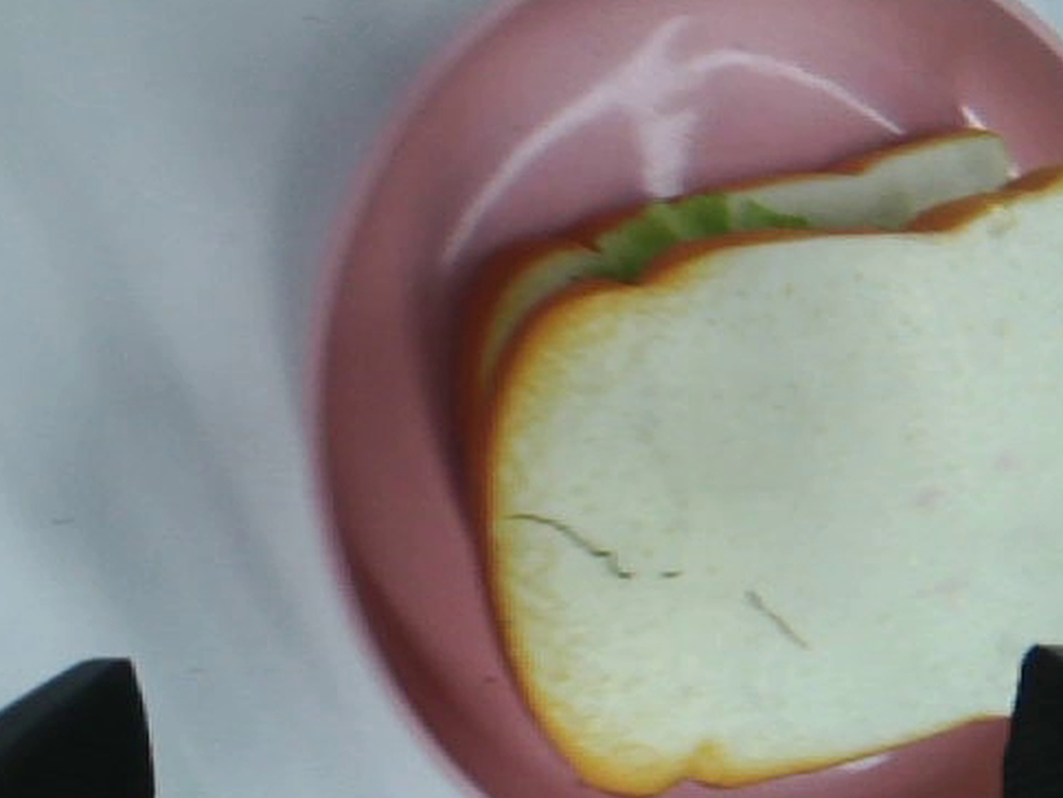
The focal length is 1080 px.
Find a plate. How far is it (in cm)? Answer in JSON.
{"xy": [610, 88], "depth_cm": 23.4}
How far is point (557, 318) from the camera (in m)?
0.198
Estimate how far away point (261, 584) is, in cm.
23.0
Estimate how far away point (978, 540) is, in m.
0.228
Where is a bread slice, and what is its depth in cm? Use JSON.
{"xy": [798, 472], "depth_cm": 21.5}
